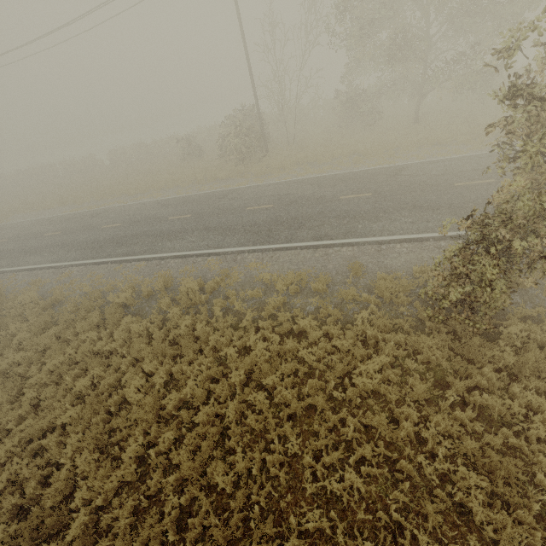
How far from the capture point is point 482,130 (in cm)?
1706

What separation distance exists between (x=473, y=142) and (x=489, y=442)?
653 inches

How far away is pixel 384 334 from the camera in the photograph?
731 cm

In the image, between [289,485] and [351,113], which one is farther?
[351,113]

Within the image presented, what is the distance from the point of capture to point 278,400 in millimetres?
6855

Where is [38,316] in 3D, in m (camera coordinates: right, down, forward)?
(-9.95, 1.83, 11.59)

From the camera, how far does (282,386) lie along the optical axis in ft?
23.2

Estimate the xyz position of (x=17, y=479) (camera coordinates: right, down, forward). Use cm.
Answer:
(-620, 502, 662)

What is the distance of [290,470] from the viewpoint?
5.79 m

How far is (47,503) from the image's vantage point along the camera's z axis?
604 cm

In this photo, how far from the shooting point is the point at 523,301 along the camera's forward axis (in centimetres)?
743

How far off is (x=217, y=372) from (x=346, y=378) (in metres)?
3.45

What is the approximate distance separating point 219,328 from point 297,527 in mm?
5343

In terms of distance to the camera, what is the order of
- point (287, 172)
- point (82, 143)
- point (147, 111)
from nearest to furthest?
1. point (287, 172)
2. point (82, 143)
3. point (147, 111)

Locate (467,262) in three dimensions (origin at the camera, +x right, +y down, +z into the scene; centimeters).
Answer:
(414, -23, 582)

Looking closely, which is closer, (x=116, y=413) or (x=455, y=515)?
(x=455, y=515)

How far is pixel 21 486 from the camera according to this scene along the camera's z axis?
674 cm

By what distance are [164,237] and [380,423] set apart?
1303cm

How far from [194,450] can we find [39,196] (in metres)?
32.9

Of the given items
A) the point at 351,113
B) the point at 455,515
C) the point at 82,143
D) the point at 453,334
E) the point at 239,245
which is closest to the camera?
the point at 455,515

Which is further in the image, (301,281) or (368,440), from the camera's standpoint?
(301,281)

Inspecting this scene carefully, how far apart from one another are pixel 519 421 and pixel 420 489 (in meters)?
2.38

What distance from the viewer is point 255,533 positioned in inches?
199
